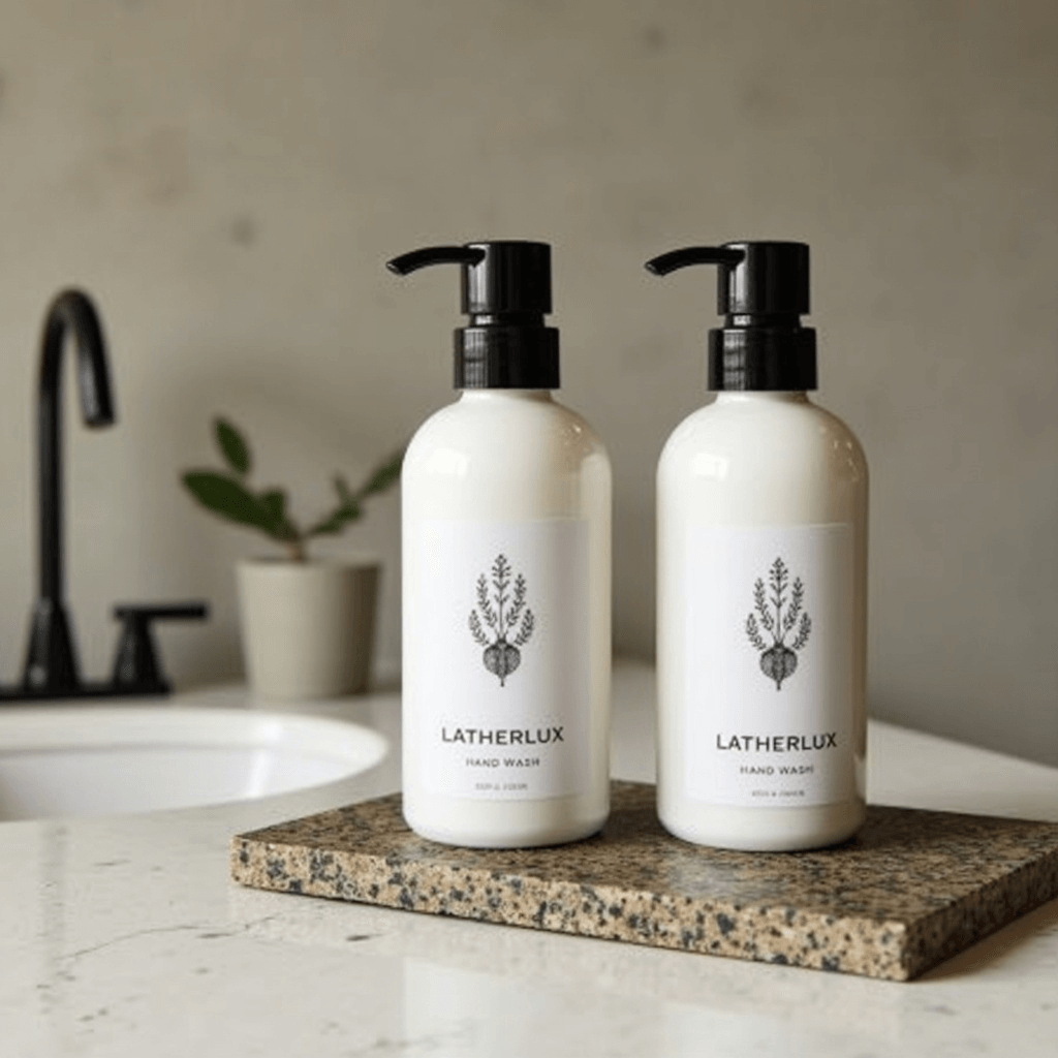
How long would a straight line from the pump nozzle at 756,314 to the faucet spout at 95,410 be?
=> 22.7 in.
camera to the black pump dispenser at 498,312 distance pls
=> 39.7 in.
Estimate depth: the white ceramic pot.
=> 62.5 in.
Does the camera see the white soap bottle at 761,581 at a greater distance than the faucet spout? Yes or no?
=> No.
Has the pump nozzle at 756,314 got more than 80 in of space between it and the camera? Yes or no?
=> No.
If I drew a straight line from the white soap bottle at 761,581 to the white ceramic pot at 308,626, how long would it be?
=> 24.7 in.
